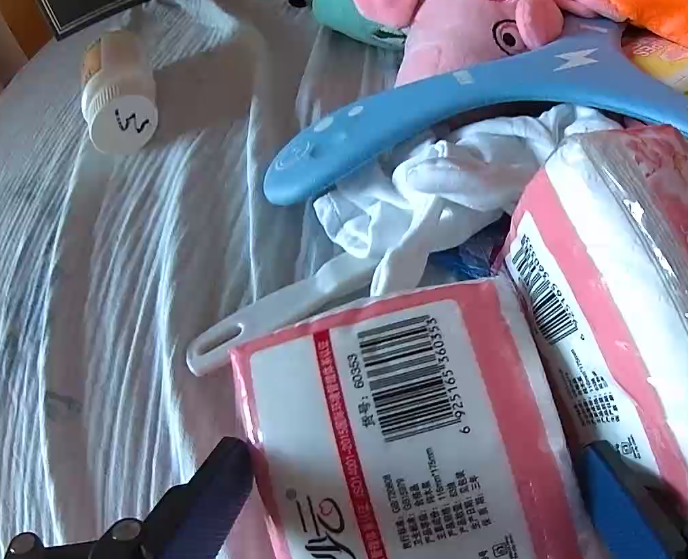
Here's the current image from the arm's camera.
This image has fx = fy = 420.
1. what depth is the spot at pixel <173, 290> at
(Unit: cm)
17.5cm
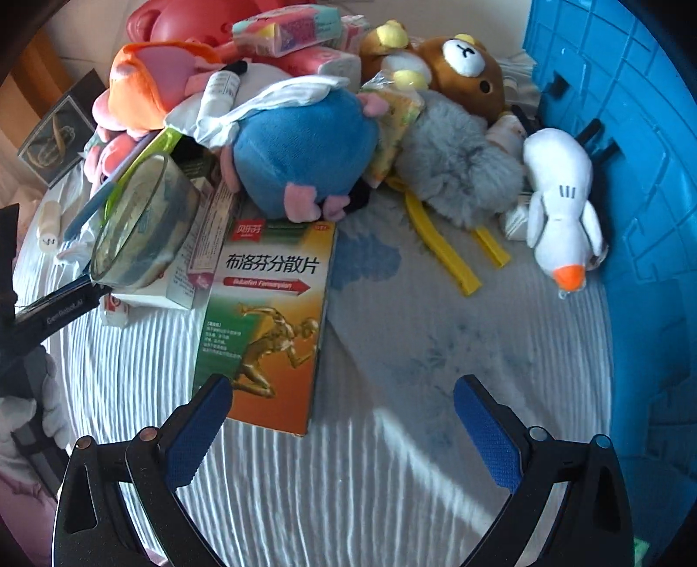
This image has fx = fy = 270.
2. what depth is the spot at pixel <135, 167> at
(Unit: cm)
14.8cm
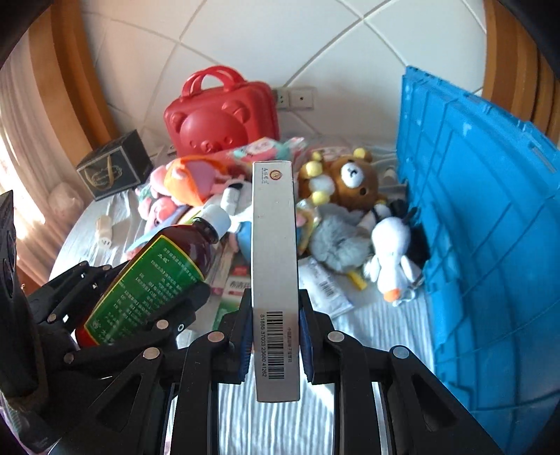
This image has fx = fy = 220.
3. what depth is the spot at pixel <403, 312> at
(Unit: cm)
28.7cm
